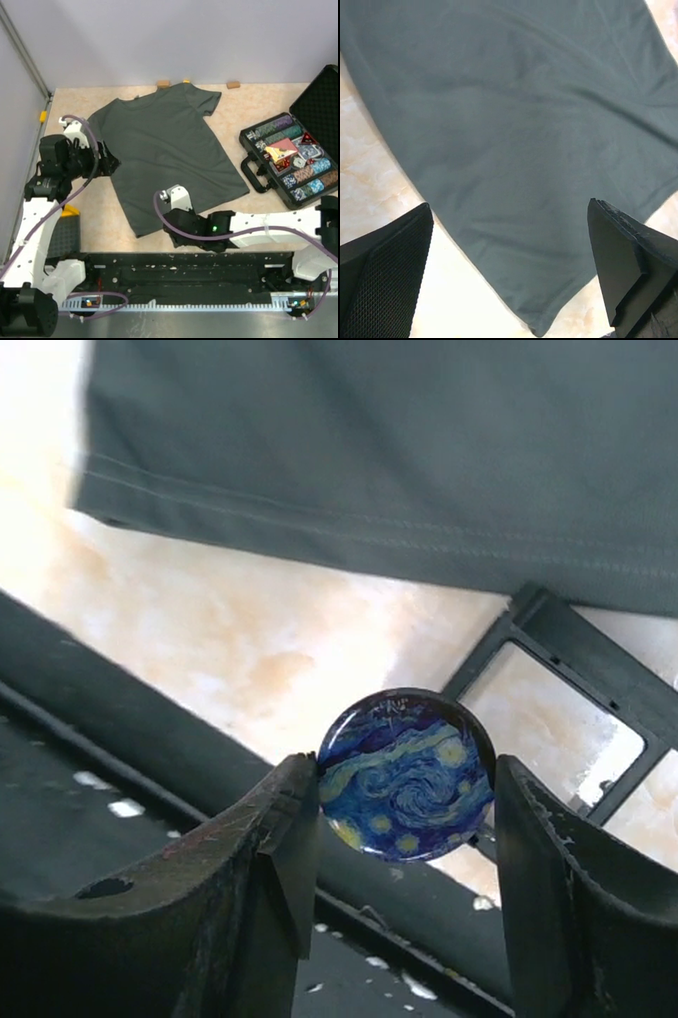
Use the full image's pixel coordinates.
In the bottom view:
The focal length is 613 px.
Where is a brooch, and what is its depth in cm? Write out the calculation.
Location: (403, 775)
Opposite edges: (402, 688), (412, 861)
Size in pixels = sqrt((412 - 402)**2 + (861 - 688)**2) = 173 px
Actual size ~ 4.1 cm
Depth = focal length * actual size / size in pixels = 613 * 4.1 / 173 = 14.5 cm
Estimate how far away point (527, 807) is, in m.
0.108
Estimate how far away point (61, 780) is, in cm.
22.3
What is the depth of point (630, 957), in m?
0.054
